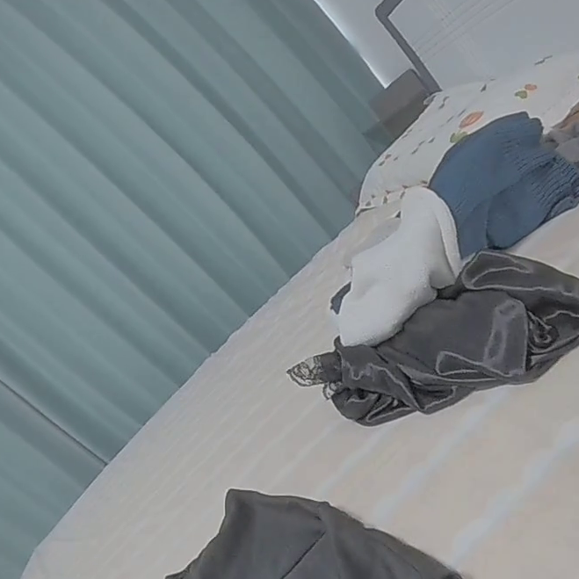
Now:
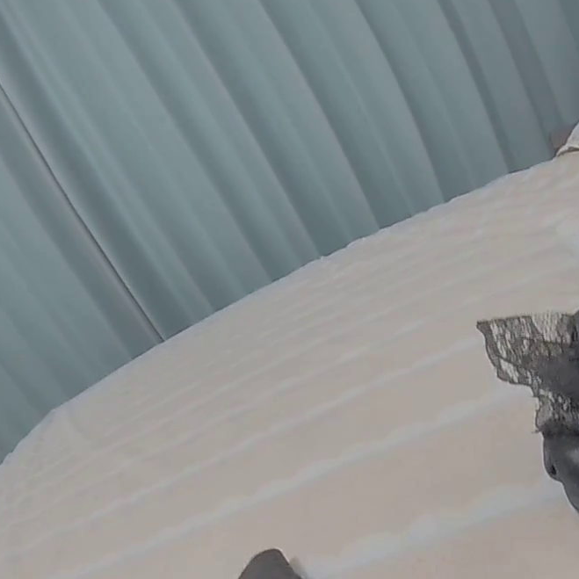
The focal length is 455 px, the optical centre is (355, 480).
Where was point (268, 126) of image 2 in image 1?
[135, 265]
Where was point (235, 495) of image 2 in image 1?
[222, 493]
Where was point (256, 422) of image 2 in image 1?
[217, 462]
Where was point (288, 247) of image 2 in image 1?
[182, 354]
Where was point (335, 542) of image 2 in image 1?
[273, 478]
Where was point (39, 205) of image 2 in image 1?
out of view
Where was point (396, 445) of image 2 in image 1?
[287, 435]
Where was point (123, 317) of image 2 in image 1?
[67, 456]
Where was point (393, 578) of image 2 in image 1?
[296, 474]
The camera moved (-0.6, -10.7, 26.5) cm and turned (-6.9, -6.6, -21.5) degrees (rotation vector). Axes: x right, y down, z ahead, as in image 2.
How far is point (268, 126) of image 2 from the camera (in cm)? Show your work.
Match in image 1: (135, 265)
Lens distortion: too large to triangulate
Depth by eye ≈ 105.6 cm
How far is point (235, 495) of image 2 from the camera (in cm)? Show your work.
Match in image 1: (222, 493)
Lens distortion: small
Without the rotation = (222, 493) rotated by (6.9, 6.6, 21.5) degrees = (290, 400)
Parallax in y = 400 − 495 = -95 px
Pixels from centre = 400 − 480 = -80 px
Depth = (focal length × move down − pixels from centre × move ahead) ÷ parallax = (455 × (-10.7) − (-80) × 26.5) ÷ (-95) = (-4868.5 − (-2120)) ÷ (-95) = -2748.5 ÷ (-95) = 28.9 cm
